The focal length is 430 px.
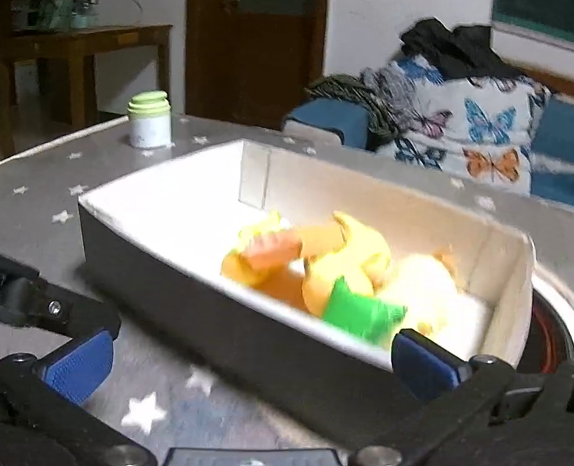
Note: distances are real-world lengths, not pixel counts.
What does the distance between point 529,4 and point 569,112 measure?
2.726ft

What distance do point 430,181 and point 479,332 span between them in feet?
1.01

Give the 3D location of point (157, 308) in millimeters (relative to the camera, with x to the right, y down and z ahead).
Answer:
(-79, 47, 255)

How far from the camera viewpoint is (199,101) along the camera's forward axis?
247.2 cm

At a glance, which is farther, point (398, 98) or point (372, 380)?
point (398, 98)

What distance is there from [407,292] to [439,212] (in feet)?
0.34

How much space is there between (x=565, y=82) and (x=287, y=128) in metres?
1.51

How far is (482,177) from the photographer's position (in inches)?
56.49

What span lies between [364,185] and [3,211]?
375 millimetres

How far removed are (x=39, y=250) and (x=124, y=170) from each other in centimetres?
19.7

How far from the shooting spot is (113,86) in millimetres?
2668

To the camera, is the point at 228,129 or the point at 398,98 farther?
the point at 398,98

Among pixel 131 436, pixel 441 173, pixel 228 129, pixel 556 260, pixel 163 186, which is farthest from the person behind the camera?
pixel 228 129

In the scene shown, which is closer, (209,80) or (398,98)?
(398,98)

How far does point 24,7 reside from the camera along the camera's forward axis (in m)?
2.95

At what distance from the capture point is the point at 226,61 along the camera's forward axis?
8.097ft

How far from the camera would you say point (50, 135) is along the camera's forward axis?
273.6 centimetres

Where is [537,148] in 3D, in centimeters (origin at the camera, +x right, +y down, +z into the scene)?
(107.5, -35.0, 159.4)

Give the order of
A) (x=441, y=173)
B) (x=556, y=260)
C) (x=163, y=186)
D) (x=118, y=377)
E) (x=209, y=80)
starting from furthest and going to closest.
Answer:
1. (x=209, y=80)
2. (x=441, y=173)
3. (x=556, y=260)
4. (x=163, y=186)
5. (x=118, y=377)

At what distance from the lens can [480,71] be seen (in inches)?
58.02

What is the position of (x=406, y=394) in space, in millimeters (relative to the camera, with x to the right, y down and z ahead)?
(52, 69, 171)

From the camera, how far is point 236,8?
90.46 inches

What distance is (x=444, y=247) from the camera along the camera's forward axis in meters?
0.33
